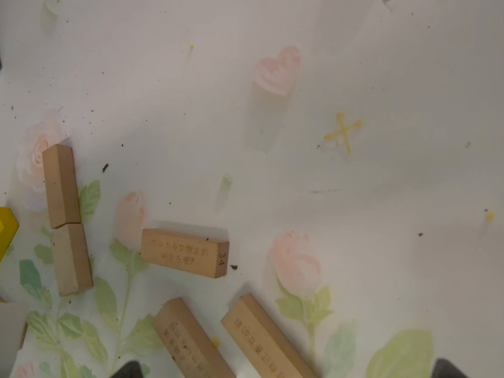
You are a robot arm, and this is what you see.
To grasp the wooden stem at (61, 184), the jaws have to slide left.
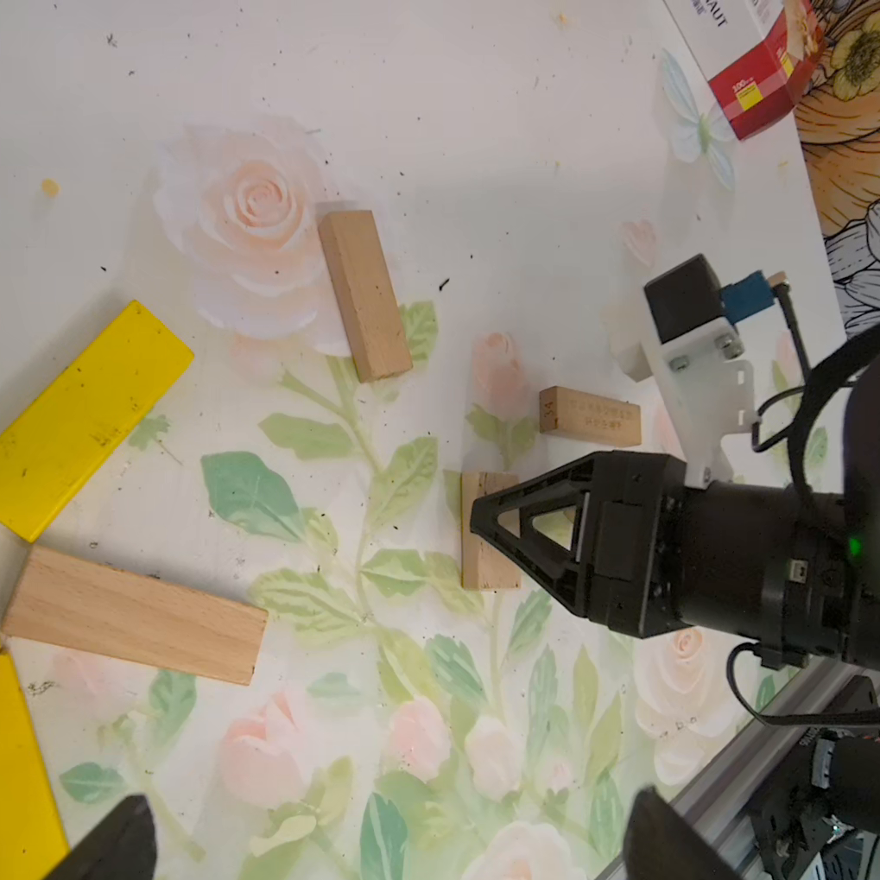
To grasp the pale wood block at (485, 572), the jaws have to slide right.
